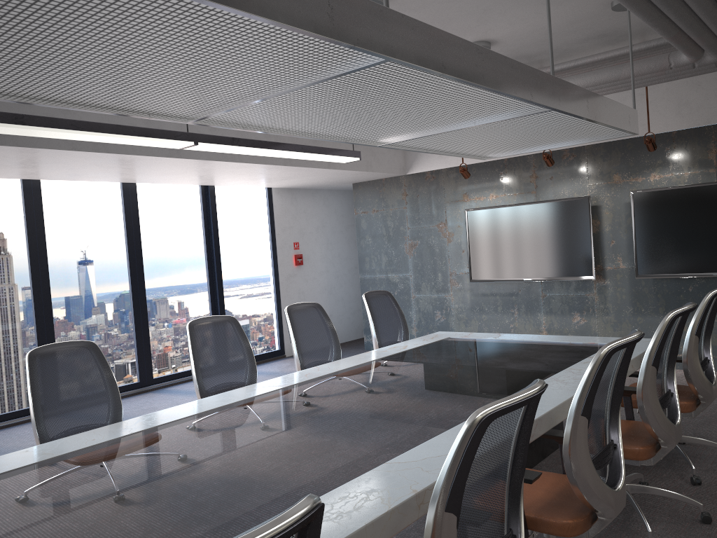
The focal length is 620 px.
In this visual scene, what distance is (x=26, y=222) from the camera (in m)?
6.67

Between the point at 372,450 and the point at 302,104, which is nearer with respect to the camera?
the point at 372,450

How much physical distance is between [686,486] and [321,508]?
344 centimetres

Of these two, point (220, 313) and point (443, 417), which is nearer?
point (443, 417)

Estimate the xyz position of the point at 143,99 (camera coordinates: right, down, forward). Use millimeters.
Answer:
(-976, -770, 2816)

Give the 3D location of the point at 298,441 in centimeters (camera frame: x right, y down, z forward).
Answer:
(-26, 75, 271)

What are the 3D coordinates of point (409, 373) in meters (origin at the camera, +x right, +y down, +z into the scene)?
(0.33, 0.66, 3.94)

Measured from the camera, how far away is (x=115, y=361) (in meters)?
7.40

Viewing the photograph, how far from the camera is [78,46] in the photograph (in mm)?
2087

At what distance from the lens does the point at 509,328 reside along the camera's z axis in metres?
7.91

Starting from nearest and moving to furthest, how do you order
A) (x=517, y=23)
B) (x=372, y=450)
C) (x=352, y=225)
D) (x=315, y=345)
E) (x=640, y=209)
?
(x=372, y=450)
(x=315, y=345)
(x=517, y=23)
(x=640, y=209)
(x=352, y=225)

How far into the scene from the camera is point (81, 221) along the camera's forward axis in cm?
714

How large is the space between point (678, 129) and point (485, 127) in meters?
3.44

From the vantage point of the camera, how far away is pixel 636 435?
10.9 feet

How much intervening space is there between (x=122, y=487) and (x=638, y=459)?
2.42m

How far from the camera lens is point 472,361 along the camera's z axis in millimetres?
4170

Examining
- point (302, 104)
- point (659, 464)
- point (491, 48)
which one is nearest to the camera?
point (302, 104)

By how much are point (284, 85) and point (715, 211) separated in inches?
206

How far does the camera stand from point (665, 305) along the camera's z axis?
6.72 meters

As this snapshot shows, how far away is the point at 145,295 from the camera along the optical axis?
7715mm

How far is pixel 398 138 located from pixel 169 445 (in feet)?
8.50

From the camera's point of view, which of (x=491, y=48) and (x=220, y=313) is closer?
(x=491, y=48)

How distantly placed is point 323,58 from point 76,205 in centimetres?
561
